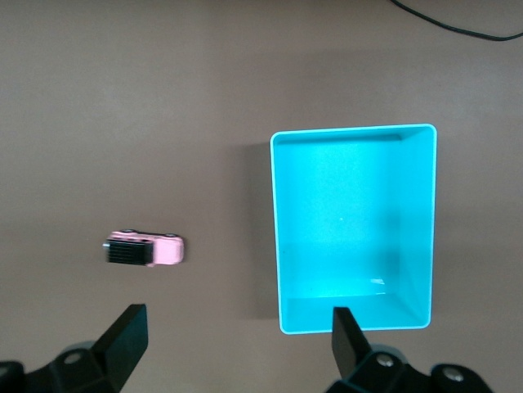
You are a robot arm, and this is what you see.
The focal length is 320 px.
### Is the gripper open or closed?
The gripper is open.

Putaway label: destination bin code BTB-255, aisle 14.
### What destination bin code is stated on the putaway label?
BTB-255

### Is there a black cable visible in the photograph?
Yes, a black cable is visible near the upper right corner.

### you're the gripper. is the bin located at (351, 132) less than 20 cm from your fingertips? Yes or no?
no

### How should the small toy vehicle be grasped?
Gently, across its narrow sides.

